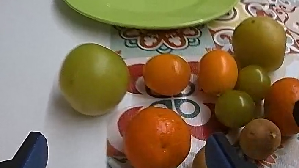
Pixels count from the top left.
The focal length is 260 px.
Prompt: Of the large orange @ column 157, row 139 and the green apple @ column 94, row 78, which lies nearer to the camera?
Response: large orange

Prompt: Let's figure out how wide the green apple @ column 94, row 78 is. Report lengths in mm. Roughly is fine. Digits only.
Response: 47

